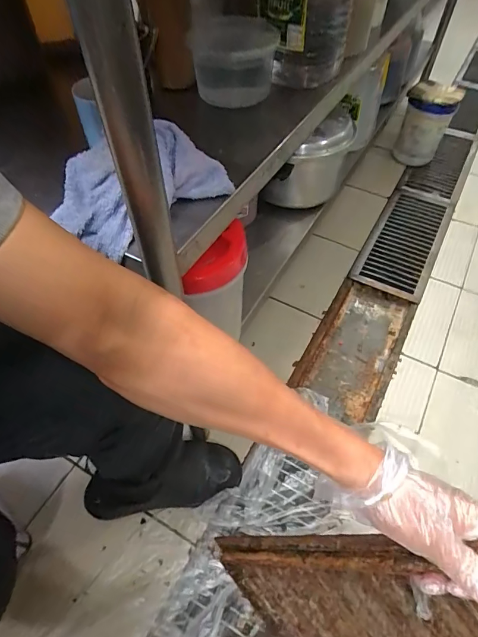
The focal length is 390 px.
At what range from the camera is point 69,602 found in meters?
0.671

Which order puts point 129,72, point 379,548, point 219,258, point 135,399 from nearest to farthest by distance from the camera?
point 129,72 < point 135,399 < point 379,548 < point 219,258

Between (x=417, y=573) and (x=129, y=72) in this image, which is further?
(x=417, y=573)

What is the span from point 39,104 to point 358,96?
0.797 meters

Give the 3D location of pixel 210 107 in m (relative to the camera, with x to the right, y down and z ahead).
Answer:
(-0.053, -0.386, 0.710)

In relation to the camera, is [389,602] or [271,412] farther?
[389,602]

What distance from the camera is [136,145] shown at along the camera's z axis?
0.312 metres

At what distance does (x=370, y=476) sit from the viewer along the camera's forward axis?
0.330 metres

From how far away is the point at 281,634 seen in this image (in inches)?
23.39

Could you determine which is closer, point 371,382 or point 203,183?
point 203,183

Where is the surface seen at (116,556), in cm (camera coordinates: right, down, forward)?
(-22.5, 43.6, 71.0)

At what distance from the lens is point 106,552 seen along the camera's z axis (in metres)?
0.716

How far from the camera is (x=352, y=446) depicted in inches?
13.30

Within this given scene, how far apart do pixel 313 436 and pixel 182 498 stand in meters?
0.509

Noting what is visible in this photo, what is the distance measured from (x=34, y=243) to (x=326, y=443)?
0.279 meters

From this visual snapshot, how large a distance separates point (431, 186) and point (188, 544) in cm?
139.4

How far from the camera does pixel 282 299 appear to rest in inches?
42.57

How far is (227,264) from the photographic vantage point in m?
0.569

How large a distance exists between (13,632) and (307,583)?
0.524 m

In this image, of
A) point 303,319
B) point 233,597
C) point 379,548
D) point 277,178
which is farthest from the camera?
point 303,319

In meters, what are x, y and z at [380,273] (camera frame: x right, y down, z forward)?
(0.443, -0.143, 1.217)

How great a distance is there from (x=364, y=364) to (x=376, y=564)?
0.661 meters

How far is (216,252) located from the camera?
1.864 feet
